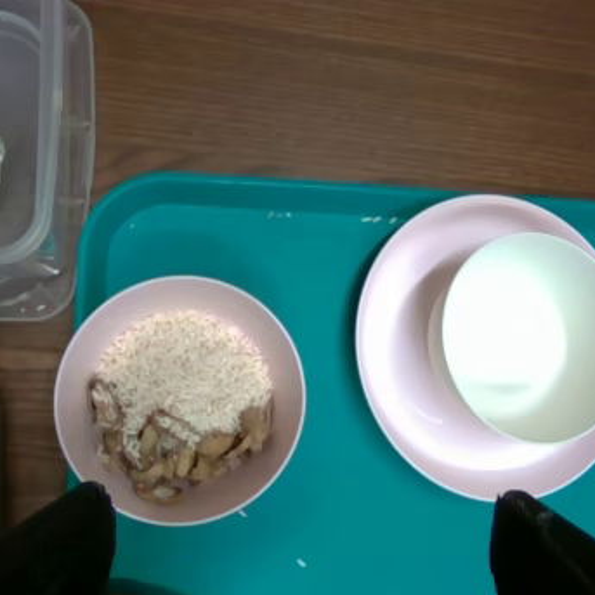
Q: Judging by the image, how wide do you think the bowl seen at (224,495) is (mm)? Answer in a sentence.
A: The physical width of the bowl seen at (224,495) comes out to 121 millimeters.
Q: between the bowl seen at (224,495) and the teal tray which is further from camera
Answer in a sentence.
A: For the bowl seen at (224,495) versus the teal tray, the deeper object is the teal tray.
